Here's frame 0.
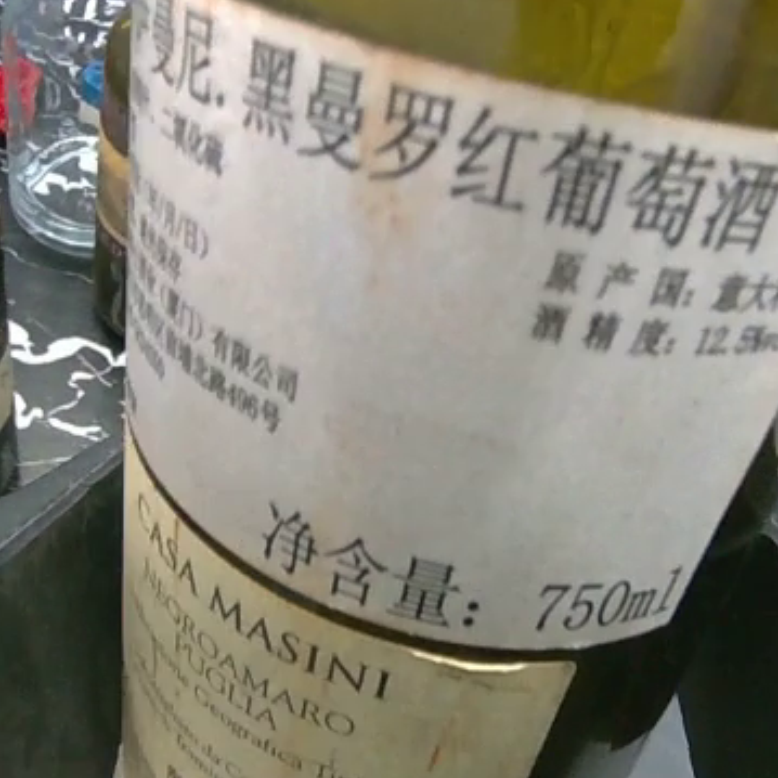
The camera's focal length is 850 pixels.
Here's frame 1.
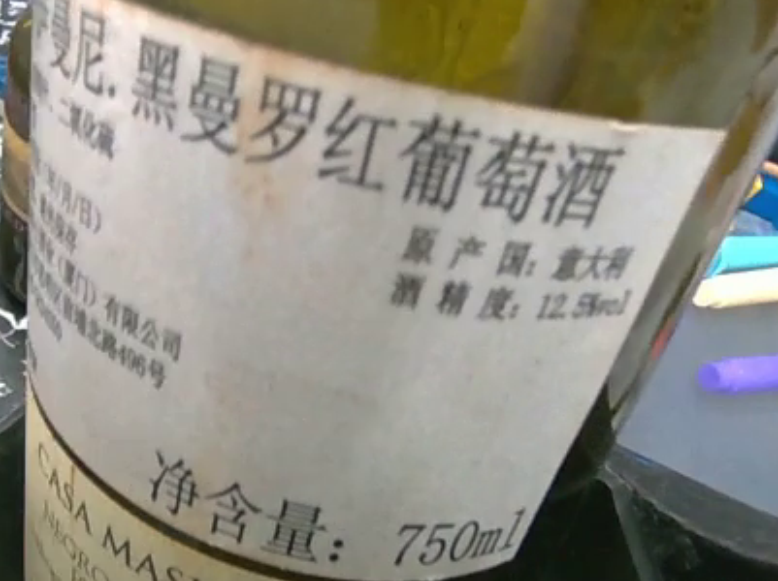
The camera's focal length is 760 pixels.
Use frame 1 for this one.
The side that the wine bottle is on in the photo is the left.
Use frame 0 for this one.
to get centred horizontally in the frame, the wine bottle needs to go right.
